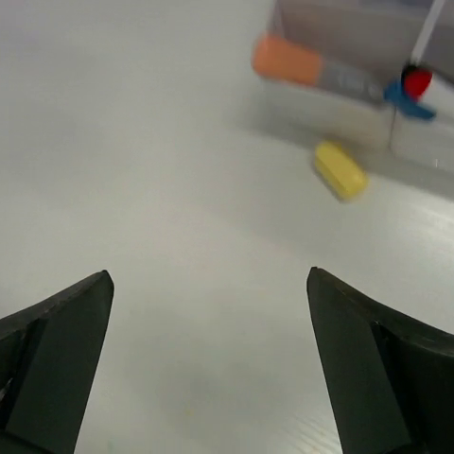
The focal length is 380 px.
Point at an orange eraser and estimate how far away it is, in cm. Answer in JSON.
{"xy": [280, 61], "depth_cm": 23.5}
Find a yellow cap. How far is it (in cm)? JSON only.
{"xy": [345, 177], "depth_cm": 27.1}
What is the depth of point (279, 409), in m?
0.278
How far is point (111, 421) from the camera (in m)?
0.328
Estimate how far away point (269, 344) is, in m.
0.289
